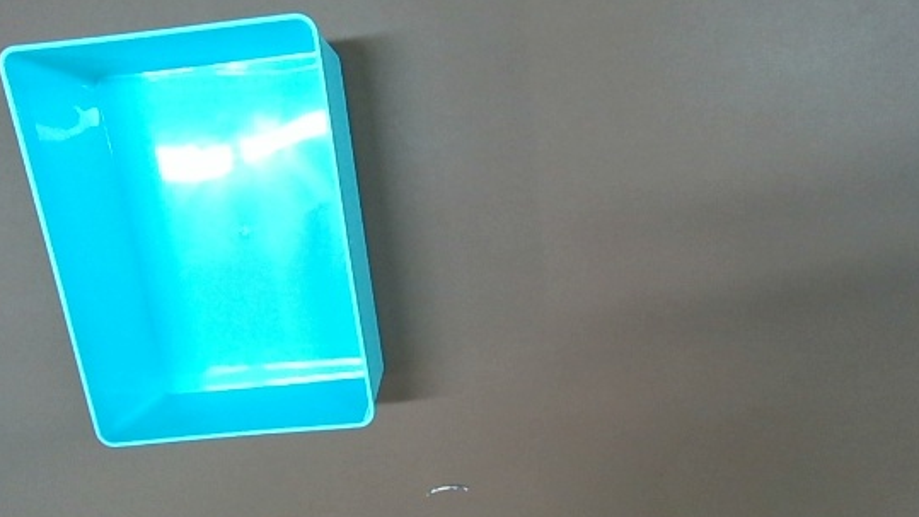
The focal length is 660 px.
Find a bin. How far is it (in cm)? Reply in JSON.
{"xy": [48, 217], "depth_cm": 51.4}
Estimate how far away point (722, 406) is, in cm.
64.8
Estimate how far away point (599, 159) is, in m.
0.590
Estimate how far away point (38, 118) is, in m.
0.512
